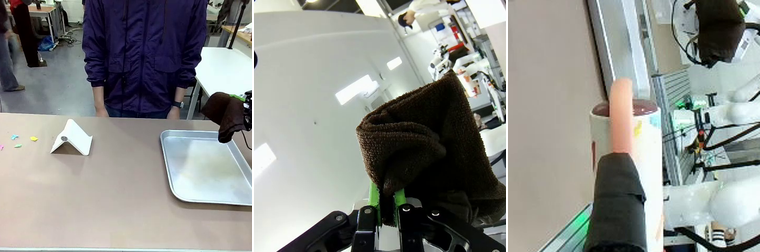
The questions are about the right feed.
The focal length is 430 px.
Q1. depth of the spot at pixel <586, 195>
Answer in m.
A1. 0.704m

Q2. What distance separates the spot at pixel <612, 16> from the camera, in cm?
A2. 98.6cm

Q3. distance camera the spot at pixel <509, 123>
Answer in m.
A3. 0.518m

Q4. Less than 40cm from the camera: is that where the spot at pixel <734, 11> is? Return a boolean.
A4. false

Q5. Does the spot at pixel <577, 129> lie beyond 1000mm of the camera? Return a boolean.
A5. false

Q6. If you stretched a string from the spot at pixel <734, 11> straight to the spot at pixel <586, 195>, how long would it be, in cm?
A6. 49.0cm

